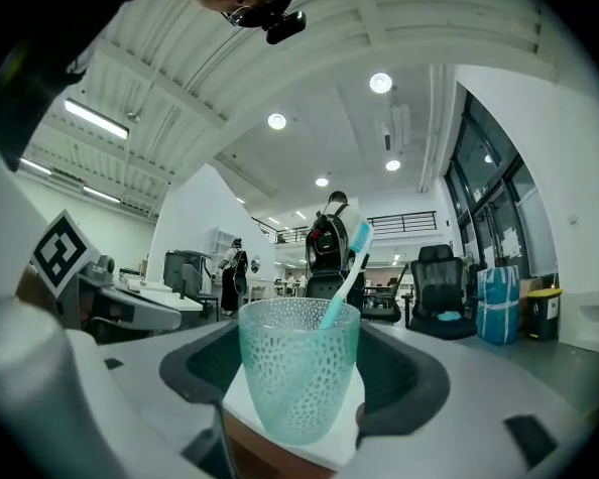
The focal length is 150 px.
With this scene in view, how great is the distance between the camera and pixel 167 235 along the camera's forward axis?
2.21 m

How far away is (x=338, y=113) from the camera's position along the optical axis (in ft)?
11.97

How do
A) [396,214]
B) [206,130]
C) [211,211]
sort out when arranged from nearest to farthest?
[206,130] < [211,211] < [396,214]

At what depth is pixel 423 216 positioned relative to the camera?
4.83 meters

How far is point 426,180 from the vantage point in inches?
178.75

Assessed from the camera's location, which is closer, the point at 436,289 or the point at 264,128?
the point at 436,289

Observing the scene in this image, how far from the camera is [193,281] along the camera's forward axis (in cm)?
158.7

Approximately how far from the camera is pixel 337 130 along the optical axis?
13.778ft

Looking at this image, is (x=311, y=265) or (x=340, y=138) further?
(x=340, y=138)

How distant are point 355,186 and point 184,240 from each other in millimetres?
6373

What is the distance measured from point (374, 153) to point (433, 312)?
5.50m

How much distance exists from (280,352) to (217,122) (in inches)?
87.36

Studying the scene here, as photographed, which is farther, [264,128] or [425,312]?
[264,128]

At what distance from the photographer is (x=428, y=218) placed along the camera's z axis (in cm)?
471.5

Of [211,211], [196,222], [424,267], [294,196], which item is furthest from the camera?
[294,196]

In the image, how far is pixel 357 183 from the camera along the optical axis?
6142 millimetres

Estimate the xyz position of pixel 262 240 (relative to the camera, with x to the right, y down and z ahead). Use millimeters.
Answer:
(-1258, 33, 5119)

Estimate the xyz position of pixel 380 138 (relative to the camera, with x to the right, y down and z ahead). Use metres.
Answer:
(2.402, -3.033, 3.775)

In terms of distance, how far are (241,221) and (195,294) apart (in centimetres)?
300.1

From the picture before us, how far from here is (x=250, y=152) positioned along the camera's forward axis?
5.28 meters

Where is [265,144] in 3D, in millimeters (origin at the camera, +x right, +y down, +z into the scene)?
(-1206, -3393, 4912)

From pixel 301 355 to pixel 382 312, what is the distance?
1735 millimetres

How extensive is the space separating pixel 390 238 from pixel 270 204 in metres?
6.05
